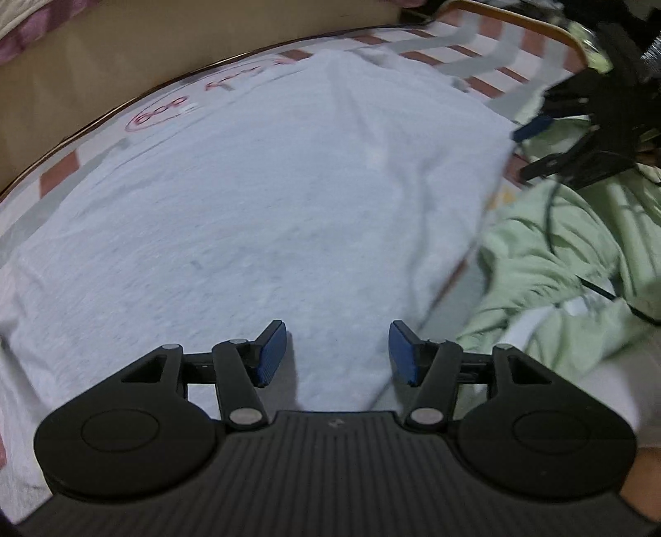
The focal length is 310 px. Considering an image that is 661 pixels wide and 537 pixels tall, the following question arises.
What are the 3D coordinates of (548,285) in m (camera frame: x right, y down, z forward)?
(0.145, 0.020, 0.171)

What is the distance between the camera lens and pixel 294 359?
0.569 feet

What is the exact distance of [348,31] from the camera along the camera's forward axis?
0.566 m

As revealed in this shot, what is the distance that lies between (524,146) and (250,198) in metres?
0.315

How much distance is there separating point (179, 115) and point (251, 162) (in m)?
0.168

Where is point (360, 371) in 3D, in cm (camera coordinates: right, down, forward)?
(1.5, 6.6, 16.8)

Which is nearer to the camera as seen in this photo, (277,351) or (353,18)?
(277,351)

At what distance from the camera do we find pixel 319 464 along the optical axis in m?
0.047

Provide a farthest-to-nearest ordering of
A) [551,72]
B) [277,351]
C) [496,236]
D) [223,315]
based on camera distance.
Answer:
[551,72] > [496,236] > [223,315] > [277,351]

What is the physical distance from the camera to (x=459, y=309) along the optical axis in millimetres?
196

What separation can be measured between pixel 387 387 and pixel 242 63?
0.516 metres

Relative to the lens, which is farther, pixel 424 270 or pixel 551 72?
pixel 551 72

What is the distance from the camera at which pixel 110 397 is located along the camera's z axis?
0.180 ft

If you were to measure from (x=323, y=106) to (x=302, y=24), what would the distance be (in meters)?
0.341

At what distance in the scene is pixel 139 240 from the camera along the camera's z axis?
214 mm

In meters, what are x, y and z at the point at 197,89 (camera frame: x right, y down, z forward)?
(-0.199, -0.244, 0.372)

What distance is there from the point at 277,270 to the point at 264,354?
10.1cm

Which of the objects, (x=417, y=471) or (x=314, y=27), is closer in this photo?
(x=417, y=471)

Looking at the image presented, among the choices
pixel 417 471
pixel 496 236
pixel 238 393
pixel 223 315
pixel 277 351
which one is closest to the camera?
pixel 417 471

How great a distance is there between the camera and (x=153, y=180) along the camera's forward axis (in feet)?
0.824

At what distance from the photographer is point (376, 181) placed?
257 millimetres

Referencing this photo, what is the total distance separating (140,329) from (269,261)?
4.12 inches

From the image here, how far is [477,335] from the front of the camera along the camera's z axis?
0.165 meters
